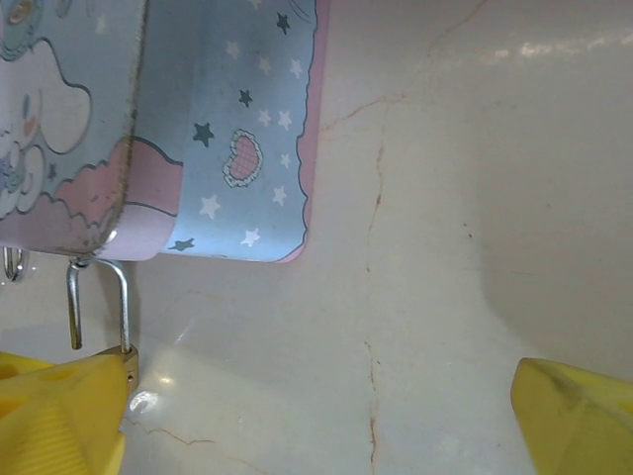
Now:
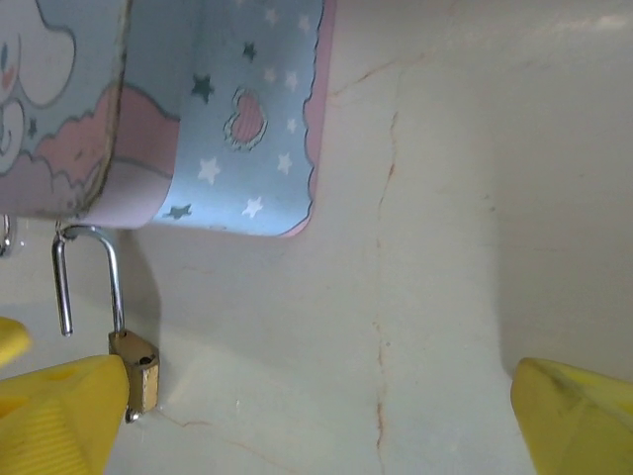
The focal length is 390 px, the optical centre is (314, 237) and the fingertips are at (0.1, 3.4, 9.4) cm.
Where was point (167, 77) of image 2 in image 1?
[169, 129]
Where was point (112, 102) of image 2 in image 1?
[123, 154]
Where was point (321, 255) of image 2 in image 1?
[316, 280]
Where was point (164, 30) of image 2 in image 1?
[166, 88]
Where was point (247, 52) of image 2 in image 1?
[243, 99]
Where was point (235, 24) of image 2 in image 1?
[232, 75]
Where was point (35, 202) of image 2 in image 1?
[54, 239]
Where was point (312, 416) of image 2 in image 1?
[309, 431]
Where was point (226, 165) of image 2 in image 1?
[226, 201]
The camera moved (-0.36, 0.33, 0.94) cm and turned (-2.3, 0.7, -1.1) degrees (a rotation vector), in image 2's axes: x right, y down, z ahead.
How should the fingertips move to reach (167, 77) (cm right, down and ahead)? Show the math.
Match in image 1: (169, 129)
Lens distortion: small
Without the rotation = (169, 129) rotated by (2.3, -0.7, 1.1) degrees = (164, 109)
Parallax in y = 109 - 77 = 32 px
Pixels from centre = 109 - 237 = -128 px
Depth = (focal length * move down - pixels from centre * move ahead) / parallax = (390 * 0.33 - (-128) * 0.94) / 32 = (128.7 - (-120.32)) / 32 = 249.02 / 32 = 7.8 cm
Right of the camera = (x - centre x) * depth / focal length = (167 - 314) * 7.8 / 390 = -2.9 cm
Down from the camera = (y - centre y) * depth / focal length = (77 - 237) * 7.8 / 390 = -3.2 cm
From the fingertips = (right, down, depth) - fingertips = (-2.9, -3.2, 7.8) - (0.1, 3.4, 9.4) = (-3.0, -6.6, -1.6) cm
If I closed now, would that point be between the fingertips? no
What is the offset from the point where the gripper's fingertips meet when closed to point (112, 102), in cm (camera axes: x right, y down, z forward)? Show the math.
Match in image 1: (123, 154)
Lens distortion: small
Without the rotation = (123, 154) rotated by (2.3, -0.7, 1.1) degrees = (117, 133)
Parallax in y = 133 - 102 = 31 px
Pixels from centre = 133 - 237 = -104 px
Depth = (focal length * move down - pixels from centre * move ahead) / parallax = (390 * 0.33 - (-104) * 0.94) / 31 = (128.7 - (-97.76)) / 31 = 226.46 / 31 = 7.3 cm
Right of the camera = (x - centre x) * depth / focal length = (112 - 314) * 7.3 / 390 = -3.8 cm
Down from the camera = (y - centre y) * depth / focal length = (102 - 237) * 7.3 / 390 = -2.5 cm
From the fingertips = (right, down, depth) - fingertips = (-3.8, -2.5, 7.3) - (0.1, 3.4, 9.4) = (-3.9, -5.9, -2.1) cm
If I closed now, would that point be between the fingertips? no
